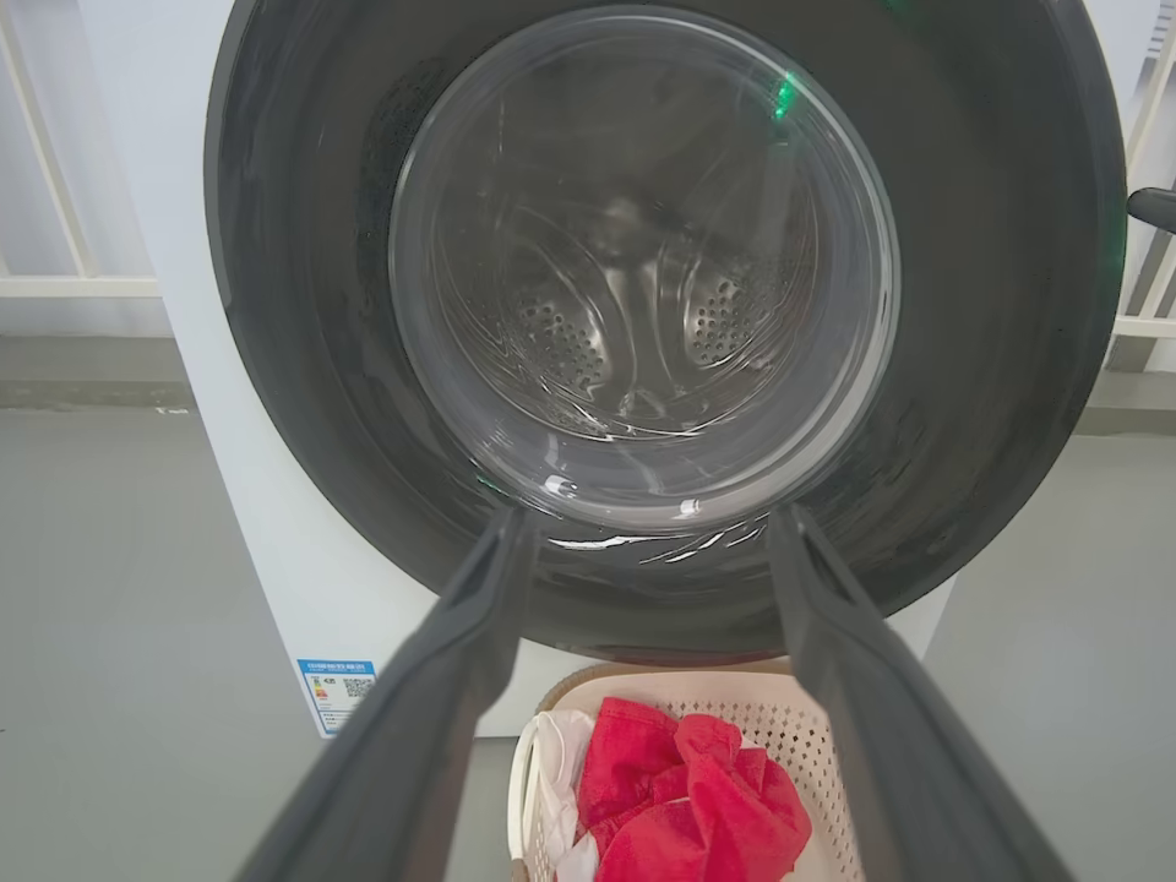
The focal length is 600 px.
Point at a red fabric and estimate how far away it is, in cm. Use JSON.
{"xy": [691, 806], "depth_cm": 43.3}
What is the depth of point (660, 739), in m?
0.513
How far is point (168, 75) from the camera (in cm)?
32.7
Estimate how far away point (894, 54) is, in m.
0.307
